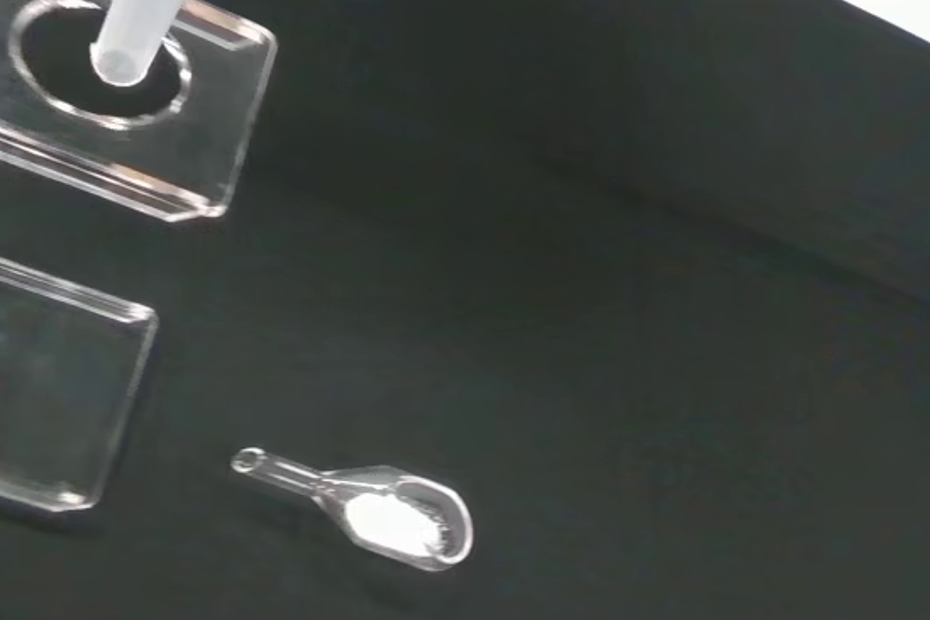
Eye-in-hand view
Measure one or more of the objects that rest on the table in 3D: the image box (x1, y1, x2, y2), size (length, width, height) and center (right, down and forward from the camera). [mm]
1. clear plastic scoop: [232, 449, 474, 573], [102, 27, 26], [-45, 80, 432] mm

